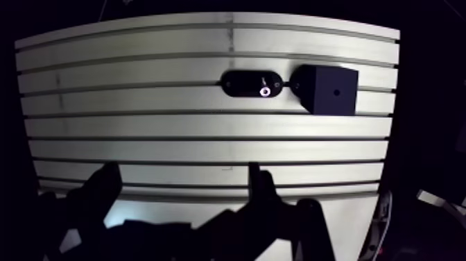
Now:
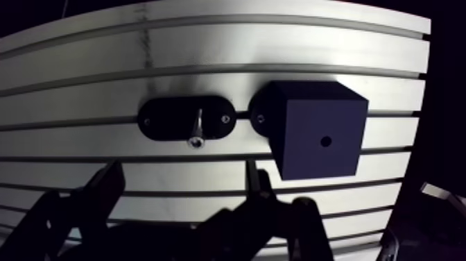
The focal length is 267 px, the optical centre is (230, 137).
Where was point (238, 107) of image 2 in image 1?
[284, 79]
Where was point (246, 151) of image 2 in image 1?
[287, 108]
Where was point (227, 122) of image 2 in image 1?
[277, 86]
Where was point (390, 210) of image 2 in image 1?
[382, 164]
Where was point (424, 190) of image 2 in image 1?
[420, 197]
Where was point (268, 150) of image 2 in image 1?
[300, 107]
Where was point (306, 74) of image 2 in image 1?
[323, 62]
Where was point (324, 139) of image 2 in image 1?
[336, 91]
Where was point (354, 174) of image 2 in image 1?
[353, 115]
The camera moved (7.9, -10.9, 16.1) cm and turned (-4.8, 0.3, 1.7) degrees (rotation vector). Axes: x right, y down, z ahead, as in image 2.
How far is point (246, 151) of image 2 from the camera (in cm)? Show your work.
Match in image 1: (287, 108)
Lens distortion: small
With the camera's turn undone = (287, 108) rotated by (4.8, -0.3, -1.7) degrees = (285, 83)
Shift in y = 83 − 151 = -68 px
Pixels from centre = 83 − 137 = -54 px
Depth = (focal length × move down − pixels from centre × move ahead) / shift = (267 × (-10.9) − (-54) × 16.1) / (-68) = (-2910.3 − (-869.4)) / (-68) = -2040.9 / (-68) = 30.0 cm
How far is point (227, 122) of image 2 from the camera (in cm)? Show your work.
Match in image 1: (277, 86)
Lens distortion: small
With the camera's turn undone = (277, 86) rotated by (4.8, -0.3, -1.7) degrees = (275, 61)
Shift in y = 61 − 122 = -61 px
Pixels from centre = 61 − 137 = -76 px
Depth = (focal length × move down − pixels from centre × move ahead) / shift = (267 × (-10.9) − (-76) × 16.1) / (-61) = (-2910.3 − (-1223.6)) / (-61) = -1686.7 / (-61) = 27.7 cm
